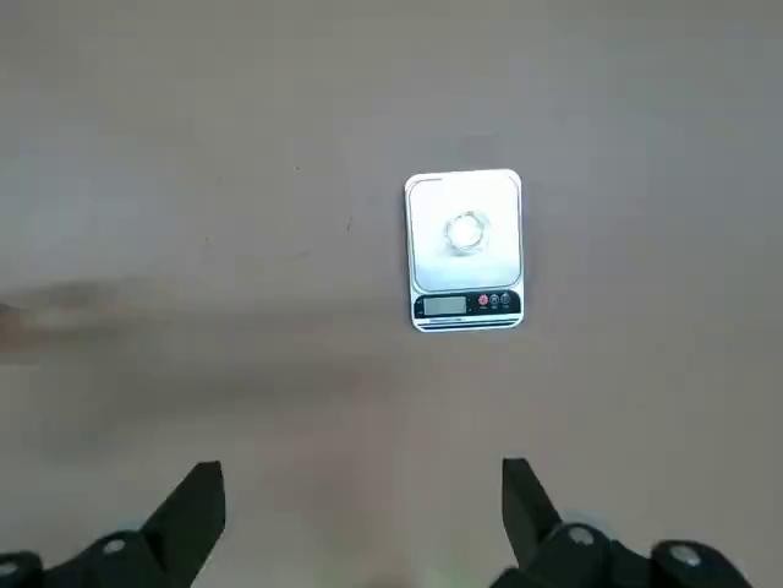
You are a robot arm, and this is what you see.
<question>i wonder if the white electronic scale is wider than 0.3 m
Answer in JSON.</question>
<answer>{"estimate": false}</answer>
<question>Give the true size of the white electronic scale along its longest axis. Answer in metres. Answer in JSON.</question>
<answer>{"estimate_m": 0.203}</answer>
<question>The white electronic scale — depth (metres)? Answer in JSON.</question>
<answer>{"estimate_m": 0.604}</answer>
